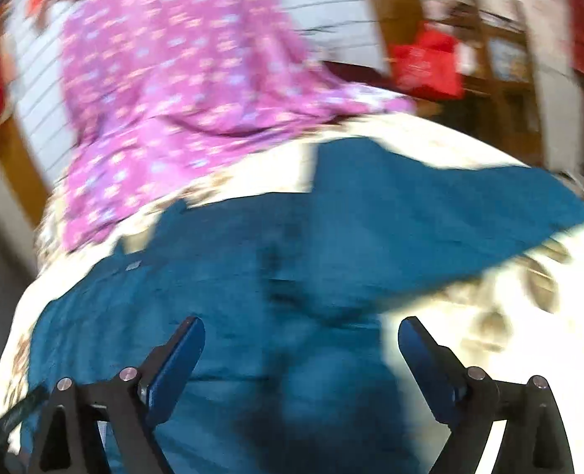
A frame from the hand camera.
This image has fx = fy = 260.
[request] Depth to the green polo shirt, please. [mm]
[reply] no green polo shirt in view
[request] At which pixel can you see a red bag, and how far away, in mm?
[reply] 428,62, 708 mm
